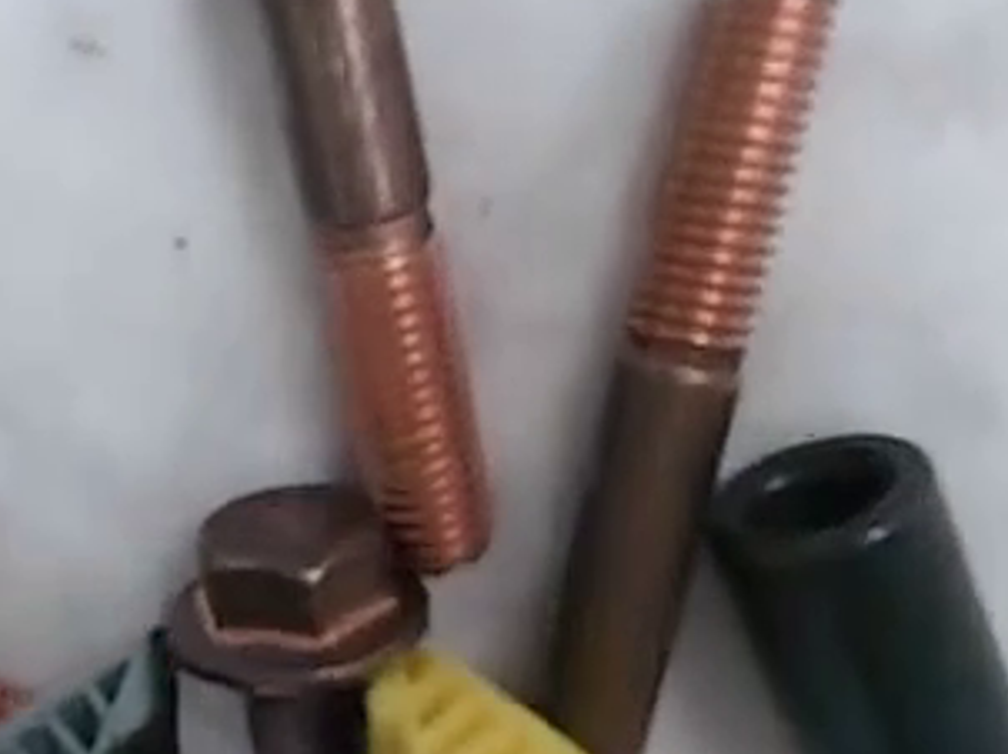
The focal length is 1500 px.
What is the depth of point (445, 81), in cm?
12.9
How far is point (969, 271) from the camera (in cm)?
13.4
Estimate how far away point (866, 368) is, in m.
0.137
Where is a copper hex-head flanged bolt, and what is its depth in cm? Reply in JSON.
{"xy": [742, 105], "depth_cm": 12.1}
